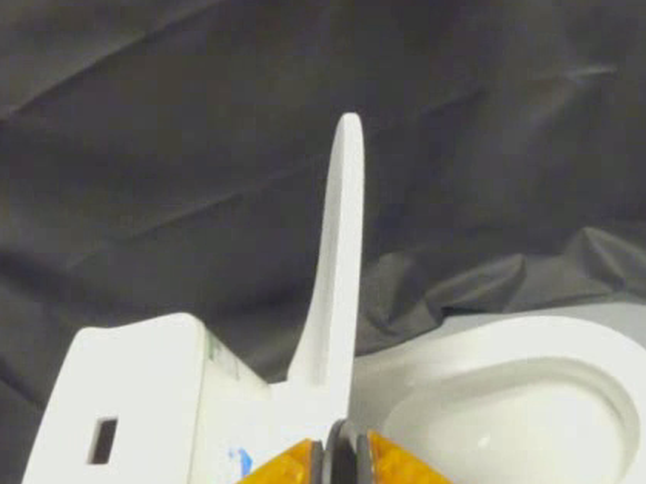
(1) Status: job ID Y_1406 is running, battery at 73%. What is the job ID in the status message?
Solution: Y_1406
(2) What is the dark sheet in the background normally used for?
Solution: A sheet like that is normally used to cover things or serve as a backdrop.
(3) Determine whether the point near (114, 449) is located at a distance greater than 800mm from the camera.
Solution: nope
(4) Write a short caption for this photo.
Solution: White plastic objects against a dark sheet
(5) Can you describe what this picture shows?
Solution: A gripper with orange parts points toward a white boxy object with a slot, a tall white upright piece and a rounded white basin, all in front of a wrinkled dark sheet.
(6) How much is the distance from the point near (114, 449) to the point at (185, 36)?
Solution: about 711mm
